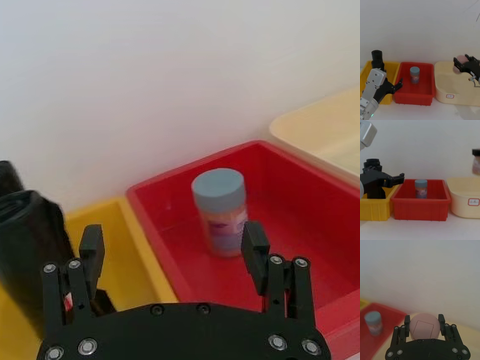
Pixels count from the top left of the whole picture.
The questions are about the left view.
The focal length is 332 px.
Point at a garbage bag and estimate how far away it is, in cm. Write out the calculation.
Location: (22, 250)
Opposite edges: (1, 280), (66, 233)
Apparent span = √((66 - 1)² + (280 - 233)²) = 80 px
Physical span ≈ 4.8 cm
Distance = focal length × physical span / apparent span = 332 × 4.8 / 80 = 19.9 cm
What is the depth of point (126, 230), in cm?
33.5
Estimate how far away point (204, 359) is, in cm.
9.8
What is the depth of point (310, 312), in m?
0.125
